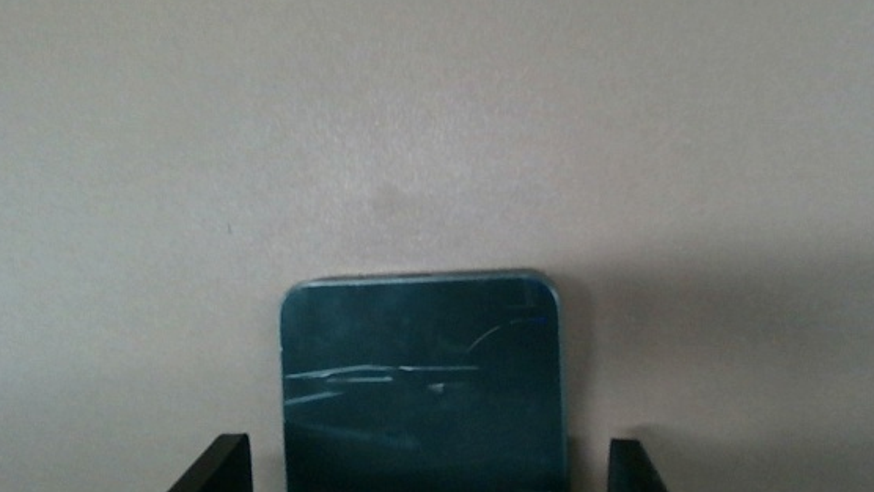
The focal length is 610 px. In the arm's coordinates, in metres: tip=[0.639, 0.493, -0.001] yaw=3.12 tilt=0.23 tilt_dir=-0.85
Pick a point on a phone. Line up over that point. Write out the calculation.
Phone: pixel (428, 473)
Spot straight below the gripper: (435, 453)
Error right in the image ~ 0.000 m
Error up in the image ~ -0.002 m
Image right, in the arm's axes = (cos(yaw), sin(yaw)) = (cos(3.12), sin(3.12)) = (-1.000, 0.022)
Image up, in the arm's axes = (-sin(yaw), cos(yaw)) = (-0.022, -1.000)
Move = error right * image right + error up * image up = 0.000 * (-1.000, 0.022) + (-0.002) * (-0.022, -1.000) = (0.000, 0.002) m
Target = tip + move = (0.639, 0.493) + (0.000, 0.002) = (0.639, 0.495) m
Distance to move = sqrt(0.000**2 + 0.002**2) = 0.002 m
Lined up to begin with (within 0.02 m)? 0.002 < 0.02, so yes
